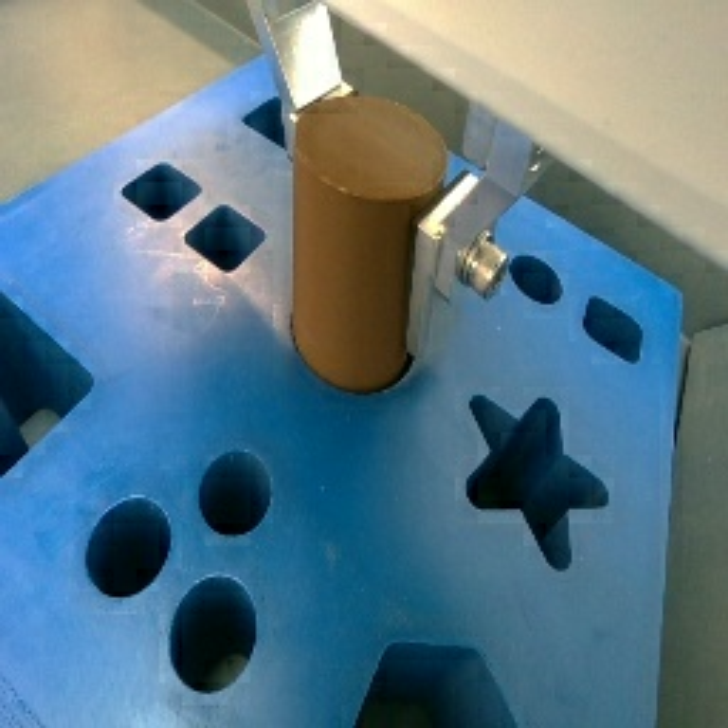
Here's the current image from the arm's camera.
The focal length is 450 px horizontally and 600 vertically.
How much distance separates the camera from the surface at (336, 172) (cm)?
10.1 centimeters
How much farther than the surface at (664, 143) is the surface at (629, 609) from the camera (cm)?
5.3 centimeters
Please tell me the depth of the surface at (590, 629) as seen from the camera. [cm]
11.3 centimeters
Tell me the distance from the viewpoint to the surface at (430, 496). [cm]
12.5 centimeters
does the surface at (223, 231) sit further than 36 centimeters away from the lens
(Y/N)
N
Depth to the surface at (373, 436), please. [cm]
13.2 centimeters
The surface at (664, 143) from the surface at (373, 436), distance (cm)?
8.8 centimeters
